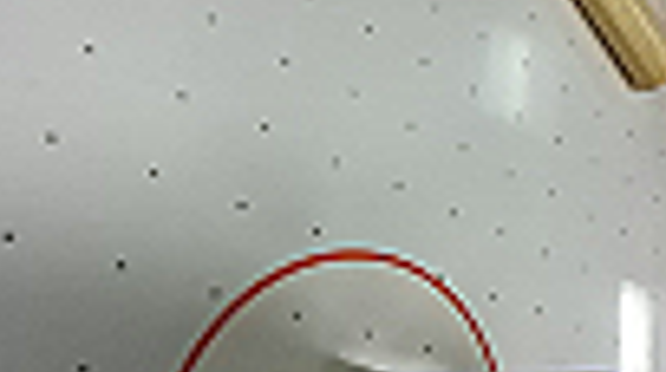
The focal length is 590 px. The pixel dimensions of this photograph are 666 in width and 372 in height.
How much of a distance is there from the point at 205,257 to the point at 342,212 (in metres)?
0.047

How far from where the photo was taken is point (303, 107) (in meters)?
0.198

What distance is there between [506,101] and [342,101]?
0.082 meters

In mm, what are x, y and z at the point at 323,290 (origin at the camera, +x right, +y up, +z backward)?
(-3, -33, -189)

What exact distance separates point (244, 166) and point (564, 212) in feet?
0.482

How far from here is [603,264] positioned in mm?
259

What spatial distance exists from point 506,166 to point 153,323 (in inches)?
5.79

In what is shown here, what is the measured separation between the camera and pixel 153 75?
0.177 meters

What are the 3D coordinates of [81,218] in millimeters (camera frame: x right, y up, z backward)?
(-63, -8, -161)

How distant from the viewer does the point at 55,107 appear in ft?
0.535

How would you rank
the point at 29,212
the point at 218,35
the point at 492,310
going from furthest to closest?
the point at 492,310, the point at 218,35, the point at 29,212

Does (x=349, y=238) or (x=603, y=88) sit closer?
(x=349, y=238)

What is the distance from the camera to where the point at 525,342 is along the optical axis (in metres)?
0.228

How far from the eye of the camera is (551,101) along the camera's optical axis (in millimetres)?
261

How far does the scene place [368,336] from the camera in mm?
196

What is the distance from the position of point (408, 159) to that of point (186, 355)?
0.099 meters

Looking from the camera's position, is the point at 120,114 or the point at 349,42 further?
the point at 349,42

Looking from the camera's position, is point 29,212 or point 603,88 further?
point 603,88

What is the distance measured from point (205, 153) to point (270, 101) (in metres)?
0.028

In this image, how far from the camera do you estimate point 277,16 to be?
199mm

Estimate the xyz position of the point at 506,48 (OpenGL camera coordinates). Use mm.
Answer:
(76, 61, -252)

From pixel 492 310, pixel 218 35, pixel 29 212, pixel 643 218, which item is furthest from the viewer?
pixel 643 218

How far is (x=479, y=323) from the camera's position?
8.61 inches
